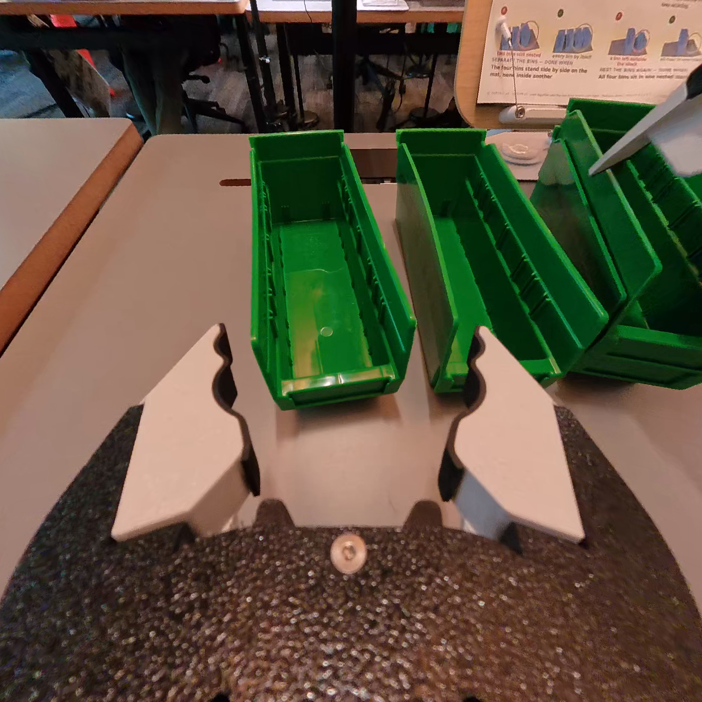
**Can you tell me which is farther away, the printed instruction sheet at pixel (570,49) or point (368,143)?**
point (368,143)

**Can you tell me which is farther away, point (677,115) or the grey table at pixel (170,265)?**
the grey table at pixel (170,265)

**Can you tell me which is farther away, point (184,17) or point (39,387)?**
point (184,17)

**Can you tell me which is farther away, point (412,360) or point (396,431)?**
point (412,360)

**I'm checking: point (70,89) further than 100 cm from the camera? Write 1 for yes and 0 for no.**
1

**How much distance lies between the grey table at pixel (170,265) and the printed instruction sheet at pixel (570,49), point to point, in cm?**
53.4 cm

